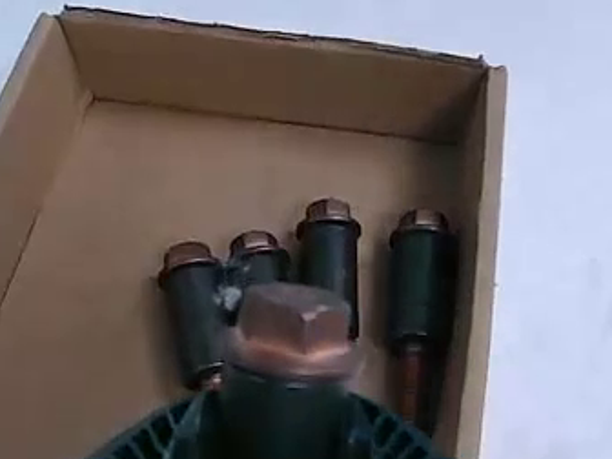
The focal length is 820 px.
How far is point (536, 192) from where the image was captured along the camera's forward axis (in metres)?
0.293

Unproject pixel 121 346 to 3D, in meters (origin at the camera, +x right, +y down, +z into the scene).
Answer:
(-0.059, 0.037, 0.259)

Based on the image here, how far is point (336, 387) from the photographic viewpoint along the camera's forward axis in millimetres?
116

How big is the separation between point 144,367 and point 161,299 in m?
0.025

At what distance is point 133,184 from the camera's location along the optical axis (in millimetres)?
293

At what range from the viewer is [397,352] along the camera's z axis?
0.795 feet

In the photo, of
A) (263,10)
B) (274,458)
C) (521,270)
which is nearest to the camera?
(274,458)

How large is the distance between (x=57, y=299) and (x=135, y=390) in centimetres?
4.3

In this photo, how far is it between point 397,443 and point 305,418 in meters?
0.013

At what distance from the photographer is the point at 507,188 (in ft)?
0.962

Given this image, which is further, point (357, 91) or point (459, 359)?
point (357, 91)

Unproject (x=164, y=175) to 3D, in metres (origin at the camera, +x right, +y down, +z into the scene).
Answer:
(-0.050, -0.019, 0.294)

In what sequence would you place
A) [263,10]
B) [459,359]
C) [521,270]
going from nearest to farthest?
1. [459,359]
2. [521,270]
3. [263,10]

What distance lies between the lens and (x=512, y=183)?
0.295 m

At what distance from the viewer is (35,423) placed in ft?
0.805

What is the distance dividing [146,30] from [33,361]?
0.114 meters

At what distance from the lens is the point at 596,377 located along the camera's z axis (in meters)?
0.252

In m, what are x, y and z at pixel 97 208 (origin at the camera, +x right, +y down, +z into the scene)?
(-0.073, -0.007, 0.288)

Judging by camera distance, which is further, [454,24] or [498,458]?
[454,24]

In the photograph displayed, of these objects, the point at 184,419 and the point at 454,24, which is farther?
the point at 454,24

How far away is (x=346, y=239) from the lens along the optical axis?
0.251 metres

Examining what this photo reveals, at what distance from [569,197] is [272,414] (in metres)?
0.206

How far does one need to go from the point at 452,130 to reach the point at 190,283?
0.356 ft
